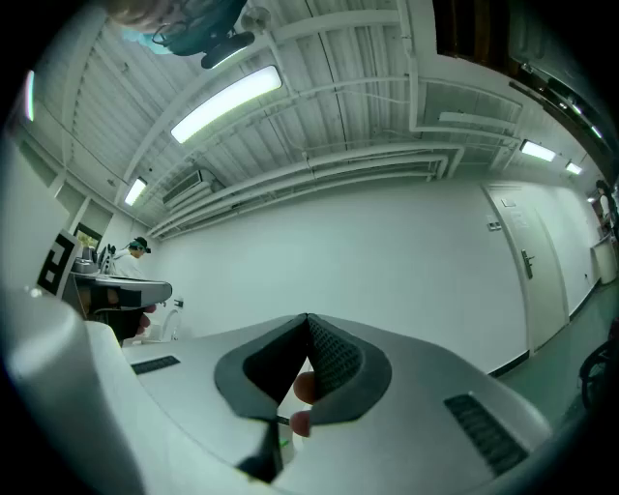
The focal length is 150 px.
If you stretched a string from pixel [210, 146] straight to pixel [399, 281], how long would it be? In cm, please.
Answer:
Around 255.4 centimeters, point to point.
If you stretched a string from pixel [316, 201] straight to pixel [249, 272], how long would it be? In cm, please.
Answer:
Around 120.5 centimeters, point to point.
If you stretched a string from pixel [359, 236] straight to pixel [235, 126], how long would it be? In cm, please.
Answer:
Around 179.7 centimeters, point to point.
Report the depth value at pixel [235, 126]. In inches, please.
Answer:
48.5 inches or so.
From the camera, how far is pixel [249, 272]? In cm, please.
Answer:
167.4 centimeters, roughly.
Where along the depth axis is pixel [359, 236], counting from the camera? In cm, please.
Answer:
Roughly 142.6 centimeters from the viewpoint.
